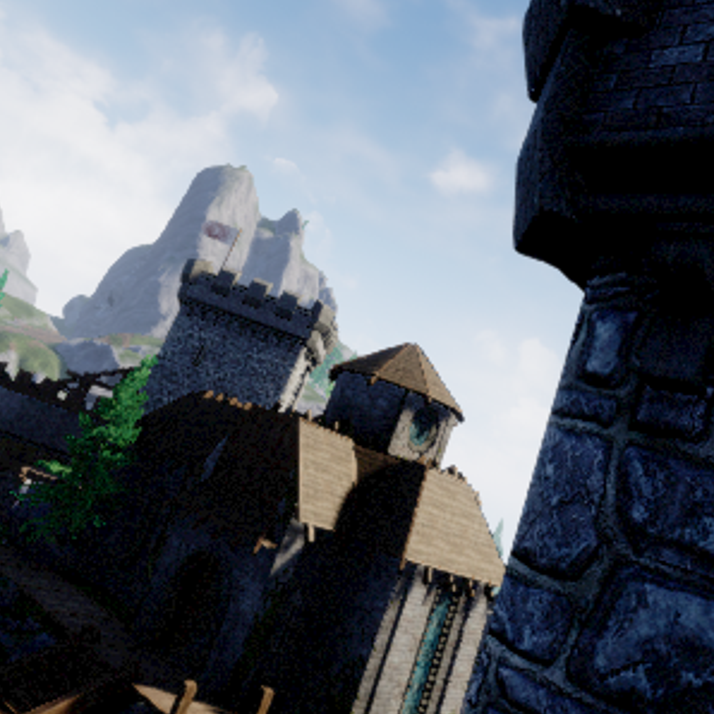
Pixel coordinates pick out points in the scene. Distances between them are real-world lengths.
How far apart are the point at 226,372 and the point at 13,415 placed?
1512cm

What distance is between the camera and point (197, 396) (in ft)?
145

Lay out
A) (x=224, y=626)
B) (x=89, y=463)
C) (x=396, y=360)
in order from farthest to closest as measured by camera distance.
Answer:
(x=89, y=463) > (x=396, y=360) > (x=224, y=626)

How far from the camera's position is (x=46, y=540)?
38664 millimetres

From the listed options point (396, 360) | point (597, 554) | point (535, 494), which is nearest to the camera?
point (597, 554)

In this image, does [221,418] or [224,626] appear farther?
[221,418]

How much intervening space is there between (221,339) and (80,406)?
12624 mm

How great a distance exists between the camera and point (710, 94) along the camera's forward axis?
154 inches

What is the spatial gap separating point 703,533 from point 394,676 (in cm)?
2726

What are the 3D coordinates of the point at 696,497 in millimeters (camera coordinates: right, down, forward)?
(1698, 682, 3827)

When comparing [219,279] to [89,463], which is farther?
[219,279]

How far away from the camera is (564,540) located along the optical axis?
4.26 m

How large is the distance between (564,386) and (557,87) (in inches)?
74.2

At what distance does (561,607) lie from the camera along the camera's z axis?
416 cm

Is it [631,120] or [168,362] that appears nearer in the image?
[631,120]

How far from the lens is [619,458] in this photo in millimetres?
4177

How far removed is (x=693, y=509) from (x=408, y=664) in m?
27.9

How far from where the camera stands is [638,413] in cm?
418

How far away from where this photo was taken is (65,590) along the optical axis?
36.0 meters

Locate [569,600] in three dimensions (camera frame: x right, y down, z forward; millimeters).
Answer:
(1113, 1206, 4145)

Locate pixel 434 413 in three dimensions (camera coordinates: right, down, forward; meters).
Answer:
(3.62, 2.25, 34.89)

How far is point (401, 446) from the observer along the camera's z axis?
33.6 metres

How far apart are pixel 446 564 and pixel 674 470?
2706cm
